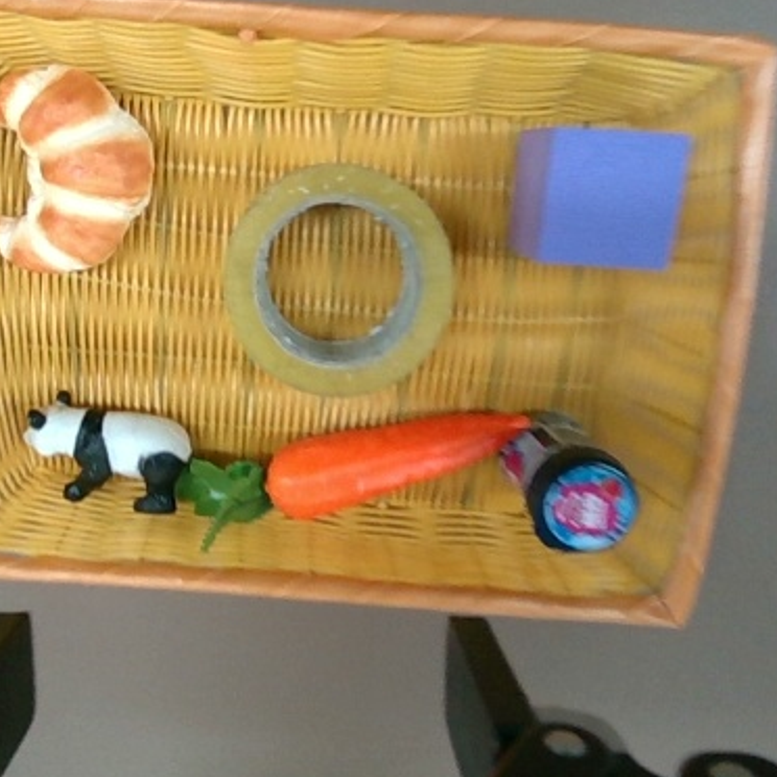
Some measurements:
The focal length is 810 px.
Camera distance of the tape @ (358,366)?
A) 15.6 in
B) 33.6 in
A)
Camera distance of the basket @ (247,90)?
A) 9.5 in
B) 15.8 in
B)
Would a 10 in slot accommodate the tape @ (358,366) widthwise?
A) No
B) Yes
B)
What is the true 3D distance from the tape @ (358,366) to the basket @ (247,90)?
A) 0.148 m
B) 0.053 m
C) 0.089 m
A)
